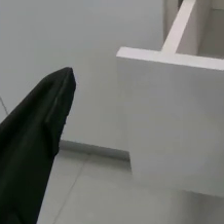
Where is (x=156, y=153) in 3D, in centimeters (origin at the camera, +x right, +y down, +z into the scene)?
(5.5, 5.1, 40.8)

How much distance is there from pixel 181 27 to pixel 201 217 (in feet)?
1.453

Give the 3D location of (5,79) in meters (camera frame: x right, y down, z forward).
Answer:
(-0.211, -0.067, 0.736)

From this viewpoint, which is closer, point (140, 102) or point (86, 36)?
point (140, 102)

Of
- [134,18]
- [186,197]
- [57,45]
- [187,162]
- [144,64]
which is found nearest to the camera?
[144,64]

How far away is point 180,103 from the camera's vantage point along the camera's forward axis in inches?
13.45

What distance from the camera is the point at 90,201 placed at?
77.2 cm

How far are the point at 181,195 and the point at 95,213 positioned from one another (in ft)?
0.628

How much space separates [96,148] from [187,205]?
10.23 inches

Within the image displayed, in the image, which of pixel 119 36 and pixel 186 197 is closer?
pixel 119 36

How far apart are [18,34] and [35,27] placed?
43 mm

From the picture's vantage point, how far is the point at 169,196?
74.9 cm

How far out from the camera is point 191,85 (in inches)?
12.68

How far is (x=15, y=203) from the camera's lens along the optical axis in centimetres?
8.8

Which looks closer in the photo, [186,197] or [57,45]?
[57,45]

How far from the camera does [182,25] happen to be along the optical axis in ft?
1.433

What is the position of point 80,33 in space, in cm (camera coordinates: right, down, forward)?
(-5.1, -13.5, 59.1)

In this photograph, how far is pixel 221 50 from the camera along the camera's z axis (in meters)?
0.593

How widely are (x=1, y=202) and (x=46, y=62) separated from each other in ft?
1.967

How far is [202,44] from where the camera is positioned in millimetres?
605

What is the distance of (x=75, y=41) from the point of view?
60.7 centimetres

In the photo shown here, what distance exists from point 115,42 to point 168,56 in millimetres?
267

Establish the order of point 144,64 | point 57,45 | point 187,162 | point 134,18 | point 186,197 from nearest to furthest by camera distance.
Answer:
point 144,64 → point 187,162 → point 134,18 → point 57,45 → point 186,197
